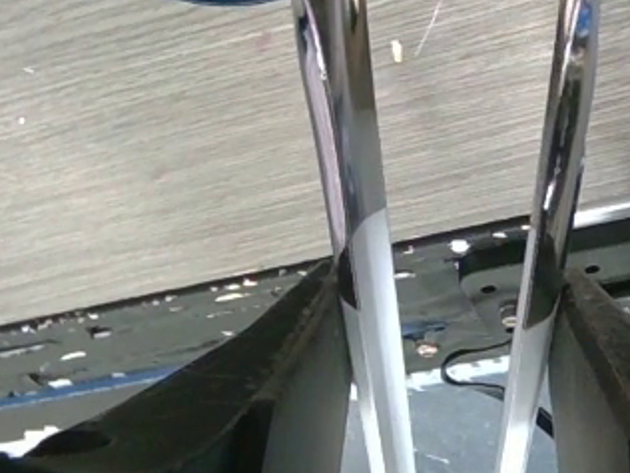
true distance the spot at <62, 82> to the spot at <88, 434>	18 centimetres.
nearer the camera, the spot at <441, 238> or the spot at <409, 148>	The spot at <409, 148>.
3D distance between the spot at <315, 356> and the spot at <441, 238>	21 centimetres.
